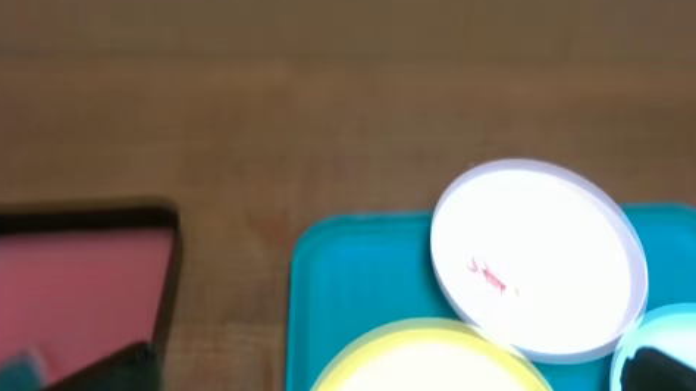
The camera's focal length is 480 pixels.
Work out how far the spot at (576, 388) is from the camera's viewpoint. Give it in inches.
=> The camera is 13.5 in from the spot at (576, 388).
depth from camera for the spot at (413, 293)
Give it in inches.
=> It's 15.7 in away.
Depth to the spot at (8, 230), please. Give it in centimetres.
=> The camera is 43.2 cm from the spot at (8, 230).
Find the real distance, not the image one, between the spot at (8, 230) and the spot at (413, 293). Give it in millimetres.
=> It comes to 349 mm.
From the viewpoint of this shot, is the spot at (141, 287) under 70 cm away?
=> yes
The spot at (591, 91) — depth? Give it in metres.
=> Roughly 0.582 m from the viewpoint.
